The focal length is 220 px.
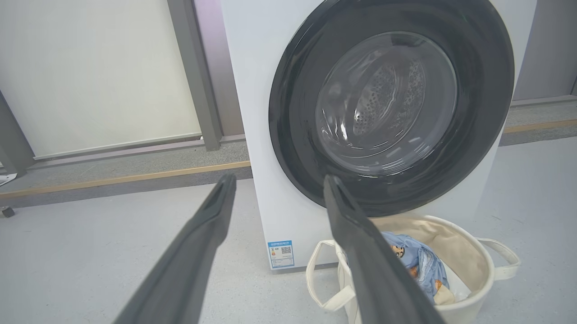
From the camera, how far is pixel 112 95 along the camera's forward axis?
3.813ft

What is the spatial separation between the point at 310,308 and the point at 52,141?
163.8 cm

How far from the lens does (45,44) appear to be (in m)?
1.03

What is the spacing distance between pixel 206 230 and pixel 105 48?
143.2 cm

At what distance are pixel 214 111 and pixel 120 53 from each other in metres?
0.54

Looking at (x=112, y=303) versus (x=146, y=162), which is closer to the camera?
(x=112, y=303)

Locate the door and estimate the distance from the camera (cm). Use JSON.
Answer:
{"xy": [391, 103], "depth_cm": 48.7}

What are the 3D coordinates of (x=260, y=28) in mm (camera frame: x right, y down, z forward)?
(-44, -226, 382)

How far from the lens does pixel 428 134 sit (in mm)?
511

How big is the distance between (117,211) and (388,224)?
1161 millimetres

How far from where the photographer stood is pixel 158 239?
840mm

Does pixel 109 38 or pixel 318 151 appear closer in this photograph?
pixel 318 151

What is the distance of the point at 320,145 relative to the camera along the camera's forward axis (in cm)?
49.0

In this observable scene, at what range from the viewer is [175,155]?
1190 millimetres

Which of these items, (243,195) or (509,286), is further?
(243,195)

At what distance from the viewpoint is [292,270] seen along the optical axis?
2.140ft

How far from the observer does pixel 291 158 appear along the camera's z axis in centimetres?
46.6

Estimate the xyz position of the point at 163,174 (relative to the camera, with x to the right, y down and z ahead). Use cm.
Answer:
(-64.4, 8.7, 116.0)
